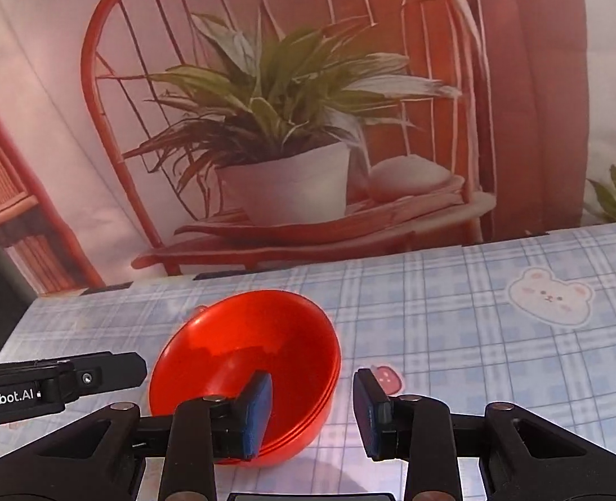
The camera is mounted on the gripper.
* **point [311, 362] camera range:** 25cm.
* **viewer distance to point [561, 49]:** 31cm.
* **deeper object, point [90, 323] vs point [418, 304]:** Point [90, 323].
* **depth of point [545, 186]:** 41cm.
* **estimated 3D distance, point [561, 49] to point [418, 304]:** 28cm.
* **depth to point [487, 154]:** 40cm.
